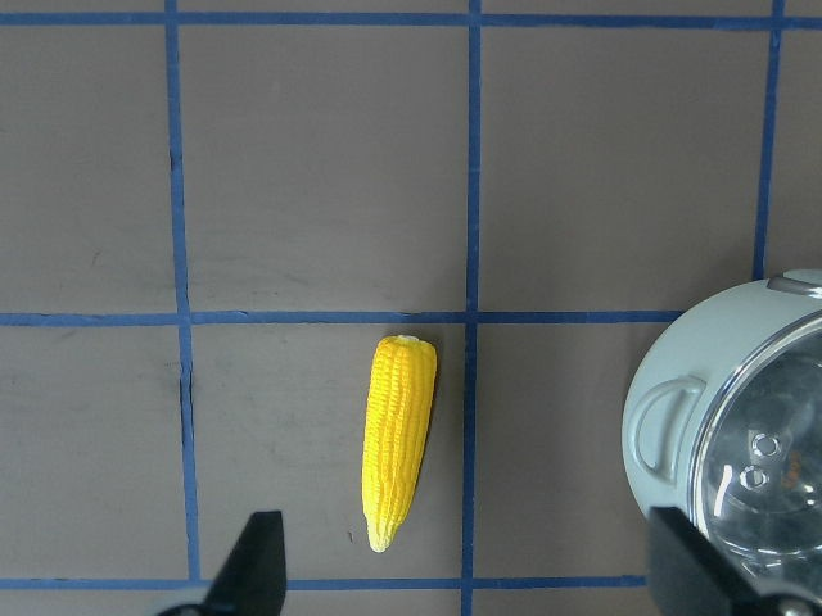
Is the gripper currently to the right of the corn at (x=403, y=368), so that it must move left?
yes
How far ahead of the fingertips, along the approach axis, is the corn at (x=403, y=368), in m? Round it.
0.30 m
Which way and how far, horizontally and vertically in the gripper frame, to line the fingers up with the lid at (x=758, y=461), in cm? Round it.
right 25 cm and down 9 cm
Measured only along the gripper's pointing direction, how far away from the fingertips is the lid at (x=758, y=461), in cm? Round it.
28 cm
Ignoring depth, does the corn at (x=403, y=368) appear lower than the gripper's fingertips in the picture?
no
